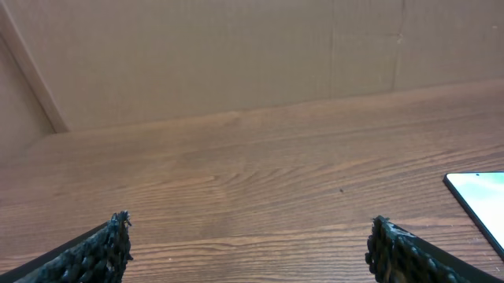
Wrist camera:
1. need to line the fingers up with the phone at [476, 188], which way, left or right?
right
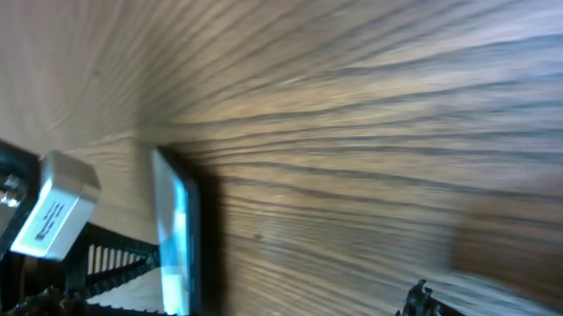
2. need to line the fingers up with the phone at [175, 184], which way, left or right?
left
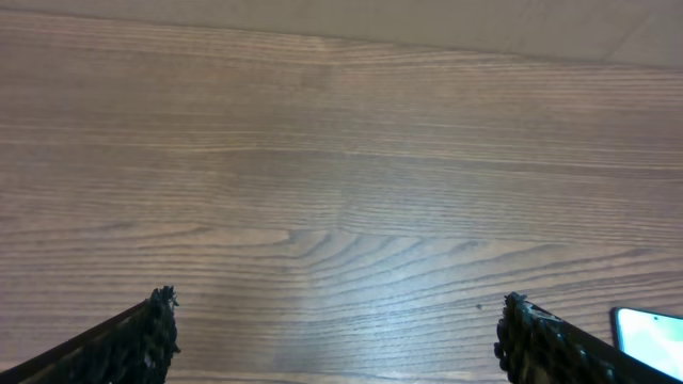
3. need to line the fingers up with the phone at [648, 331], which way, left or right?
right
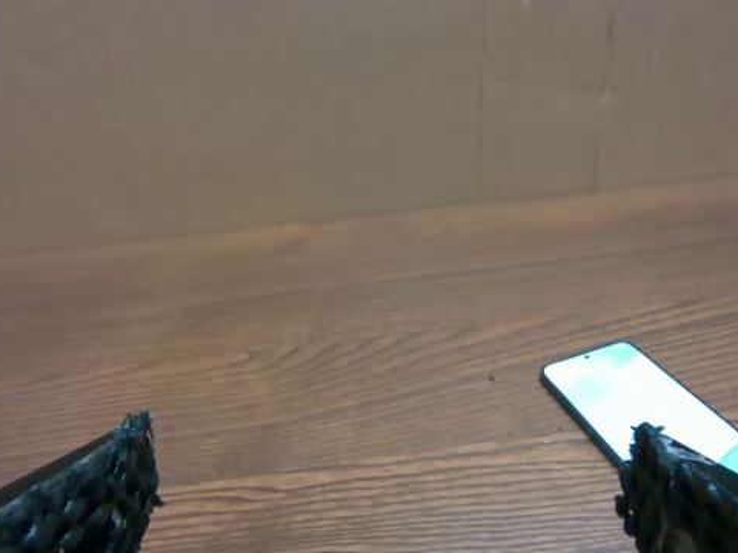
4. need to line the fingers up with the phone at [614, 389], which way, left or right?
right
